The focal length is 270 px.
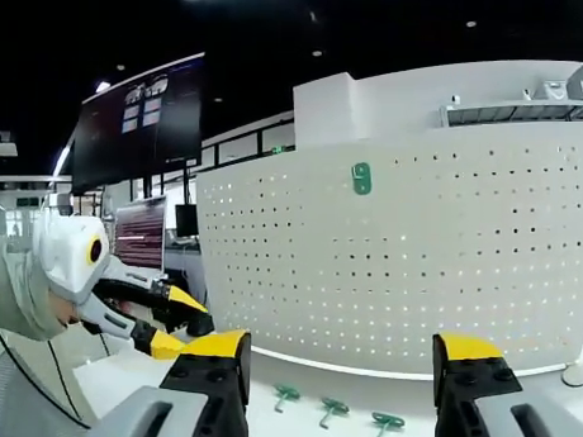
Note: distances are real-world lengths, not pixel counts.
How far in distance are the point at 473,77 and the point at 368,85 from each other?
1.23 meters

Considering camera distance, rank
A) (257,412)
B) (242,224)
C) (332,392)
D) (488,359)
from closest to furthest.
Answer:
(488,359), (257,412), (332,392), (242,224)

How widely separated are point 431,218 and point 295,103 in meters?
3.09

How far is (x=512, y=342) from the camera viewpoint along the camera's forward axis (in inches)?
9.84

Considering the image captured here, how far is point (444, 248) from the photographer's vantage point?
0.30m

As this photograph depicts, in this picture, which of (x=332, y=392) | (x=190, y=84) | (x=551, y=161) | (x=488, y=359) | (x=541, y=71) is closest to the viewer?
(x=488, y=359)

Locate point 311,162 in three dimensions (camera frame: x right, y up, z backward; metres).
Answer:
(0.029, 0.084, -0.399)

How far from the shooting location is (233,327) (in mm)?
529

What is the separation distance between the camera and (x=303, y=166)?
40.7cm

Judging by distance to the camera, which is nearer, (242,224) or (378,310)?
(378,310)

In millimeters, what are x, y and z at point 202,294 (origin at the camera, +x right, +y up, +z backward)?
(-851, -703, -2353)

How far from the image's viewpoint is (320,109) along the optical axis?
9.467 feet

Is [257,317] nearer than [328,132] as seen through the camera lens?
Yes

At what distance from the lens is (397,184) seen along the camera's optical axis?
0.33 meters

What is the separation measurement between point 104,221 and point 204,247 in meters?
3.99

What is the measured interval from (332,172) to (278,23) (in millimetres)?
2517

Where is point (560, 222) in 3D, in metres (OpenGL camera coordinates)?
(0.336, -0.009, -0.211)

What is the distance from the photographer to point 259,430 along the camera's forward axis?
0.27 m

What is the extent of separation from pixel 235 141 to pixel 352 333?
179.22 inches

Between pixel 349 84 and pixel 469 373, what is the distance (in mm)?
3123

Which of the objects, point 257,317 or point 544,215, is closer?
point 544,215

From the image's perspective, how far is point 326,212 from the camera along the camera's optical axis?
39.1 cm

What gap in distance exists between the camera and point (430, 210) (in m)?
0.31
